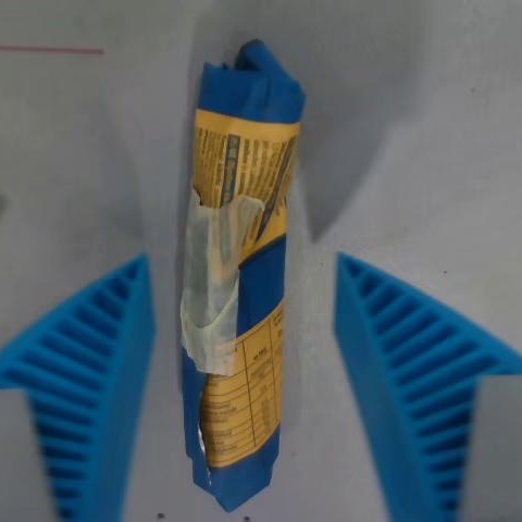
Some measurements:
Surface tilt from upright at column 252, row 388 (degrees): 45
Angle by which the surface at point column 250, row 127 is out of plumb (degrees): 77
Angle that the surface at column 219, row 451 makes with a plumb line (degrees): 81
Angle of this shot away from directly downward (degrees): 25
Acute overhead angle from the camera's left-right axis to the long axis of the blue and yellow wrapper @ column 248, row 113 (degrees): 88
